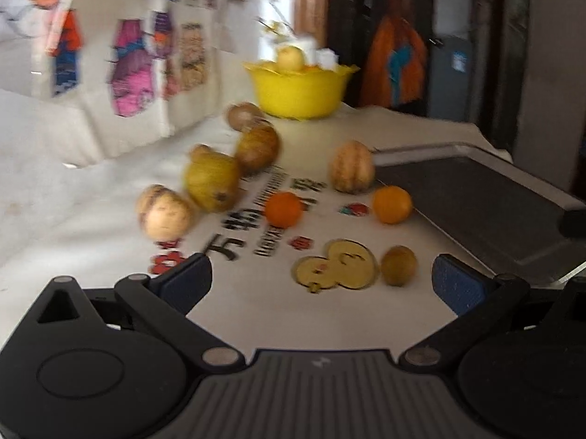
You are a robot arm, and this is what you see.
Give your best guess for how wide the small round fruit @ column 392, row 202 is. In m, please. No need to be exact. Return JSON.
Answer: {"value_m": 0.04}
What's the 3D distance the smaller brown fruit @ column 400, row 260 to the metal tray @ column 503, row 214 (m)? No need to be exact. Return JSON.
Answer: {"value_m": 0.17}
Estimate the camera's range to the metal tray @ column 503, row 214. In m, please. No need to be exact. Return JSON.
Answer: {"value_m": 0.32}
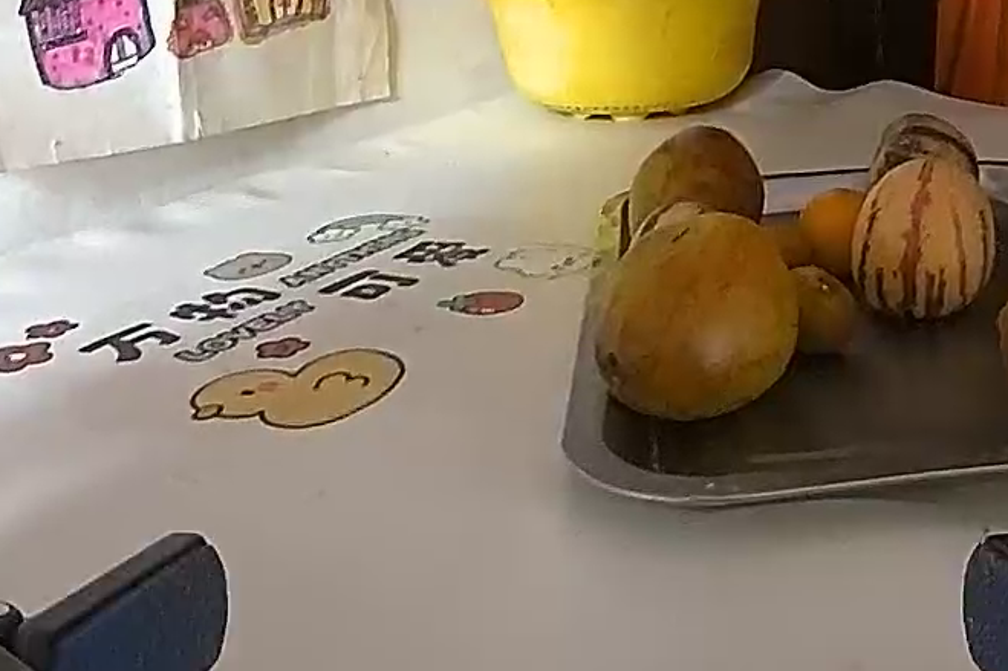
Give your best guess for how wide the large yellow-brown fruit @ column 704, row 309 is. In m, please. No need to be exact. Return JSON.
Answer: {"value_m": 0.05}
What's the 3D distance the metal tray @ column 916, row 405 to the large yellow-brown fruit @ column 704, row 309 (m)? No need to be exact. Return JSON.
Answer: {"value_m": 0.07}
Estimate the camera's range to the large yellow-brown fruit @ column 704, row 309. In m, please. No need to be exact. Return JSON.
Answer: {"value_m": 0.29}
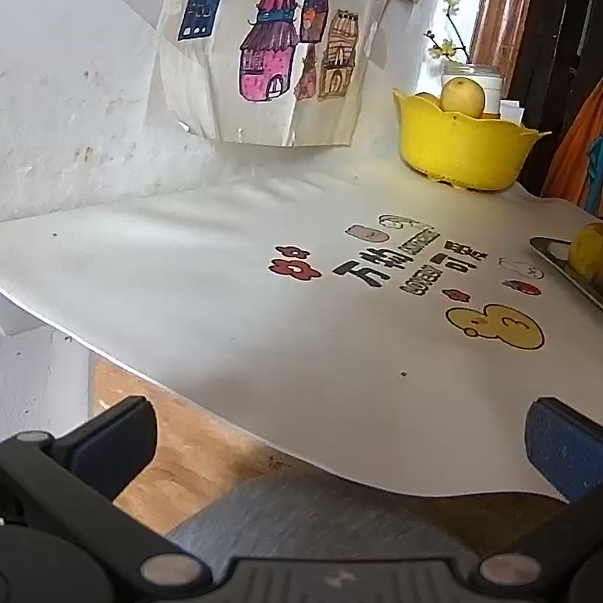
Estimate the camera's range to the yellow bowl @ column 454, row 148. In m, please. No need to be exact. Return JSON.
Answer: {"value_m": 0.70}
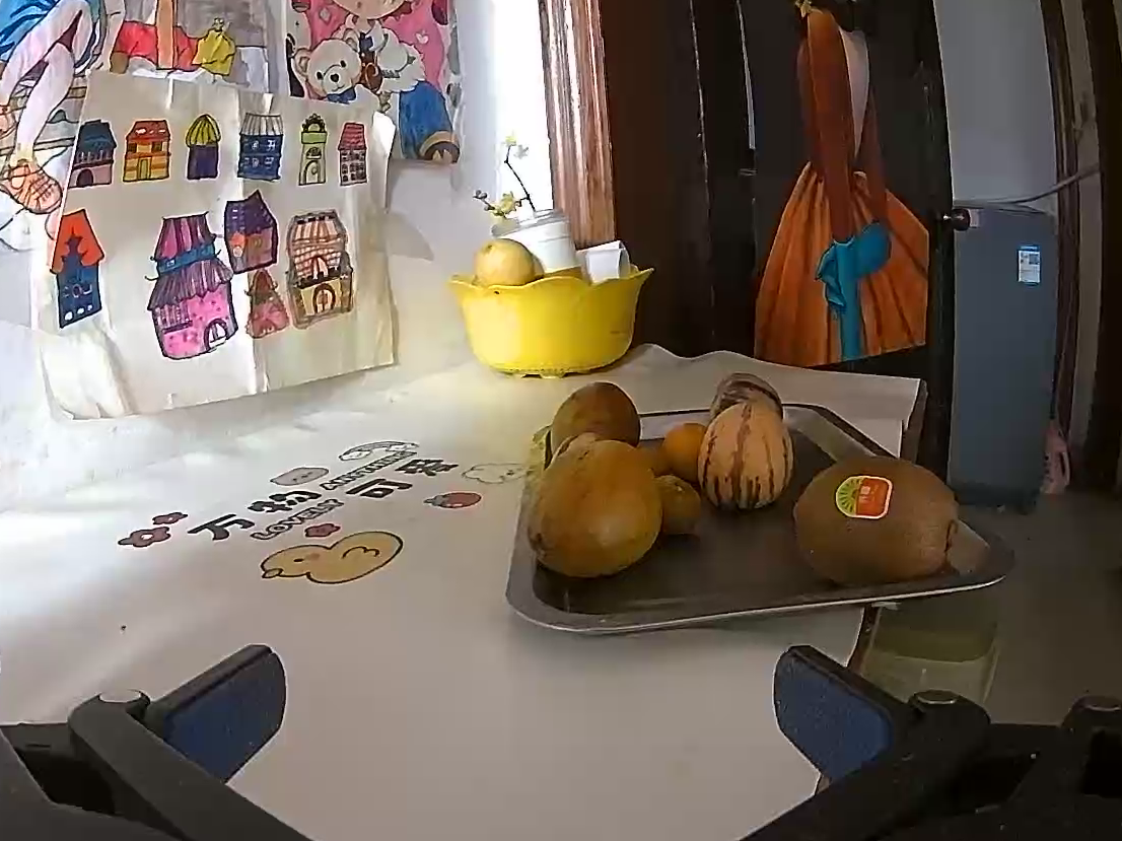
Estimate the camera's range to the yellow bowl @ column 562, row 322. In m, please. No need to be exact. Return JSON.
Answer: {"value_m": 0.71}
